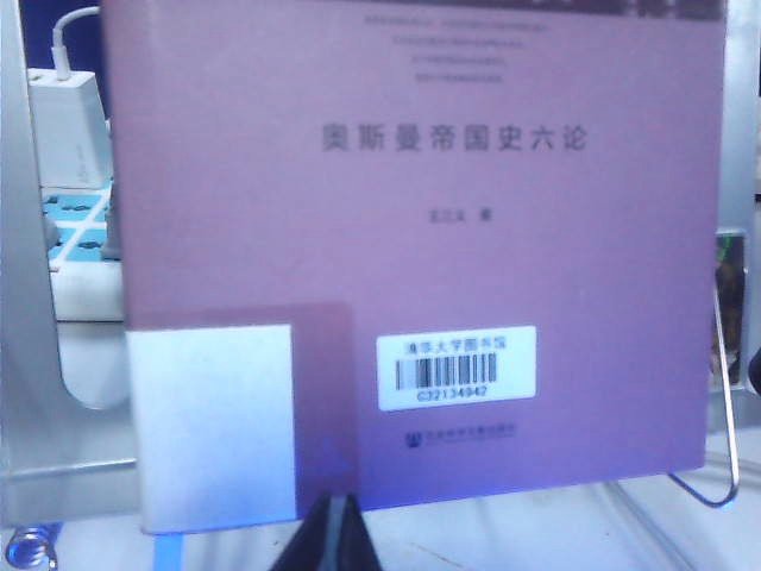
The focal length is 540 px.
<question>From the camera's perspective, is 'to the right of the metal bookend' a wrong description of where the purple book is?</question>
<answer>no</answer>
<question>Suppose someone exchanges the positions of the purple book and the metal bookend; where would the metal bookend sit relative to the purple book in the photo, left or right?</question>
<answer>right</answer>
